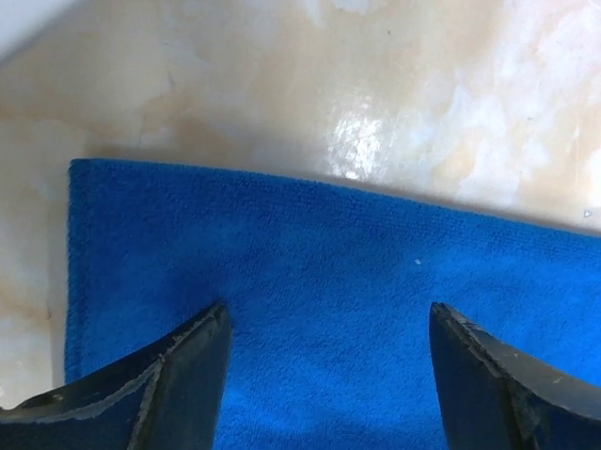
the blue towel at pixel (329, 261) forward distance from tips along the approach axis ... 18 millimetres.
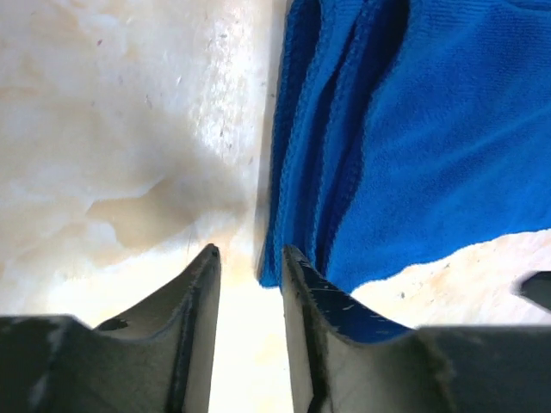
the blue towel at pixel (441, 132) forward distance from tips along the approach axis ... 61 millimetres.
